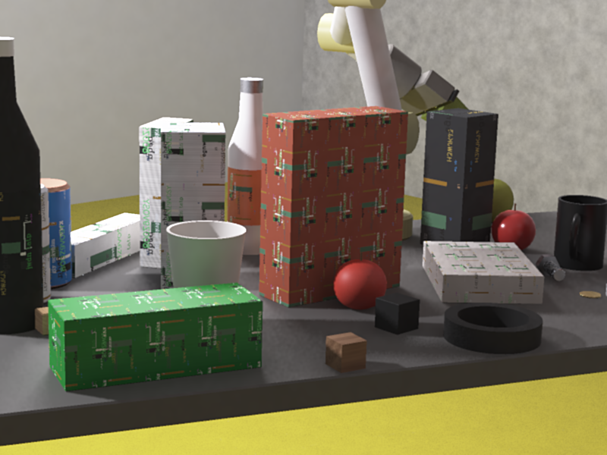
### If you measured from the camera, would pixel column 520, row 202 or the box at column 329, row 198 be closer?
The box at column 329, row 198

### If you measured from the camera, would the bottle at column 246, row 165 or pixel column 120, row 323 be closer?
Pixel column 120, row 323

### If you measured from the camera, would pixel column 360, row 96 or pixel column 274, row 193 be closer?
Pixel column 274, row 193

### If you measured from the camera, would pixel column 253, row 186 or pixel column 291, row 62 be closer?
Pixel column 253, row 186

### Does pixel column 470, row 214 sit beyond the 4 m mark from the camera?
No

### Taking depth into account, what's the distance between the bottle at column 246, row 165 and the box at column 329, row 198?
About 0.23 m

